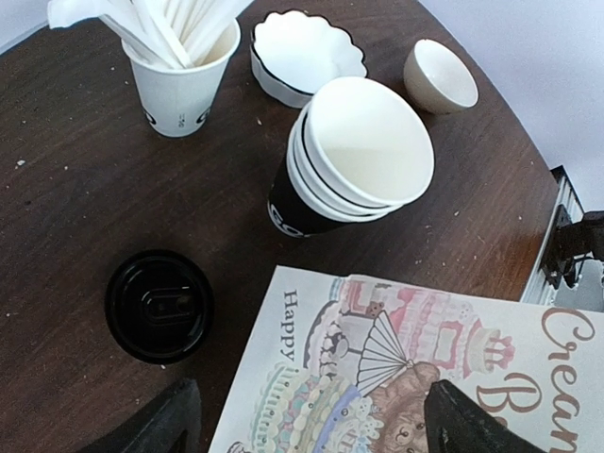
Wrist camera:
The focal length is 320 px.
distance from fingertips to the black lid:
18.9 centimeters
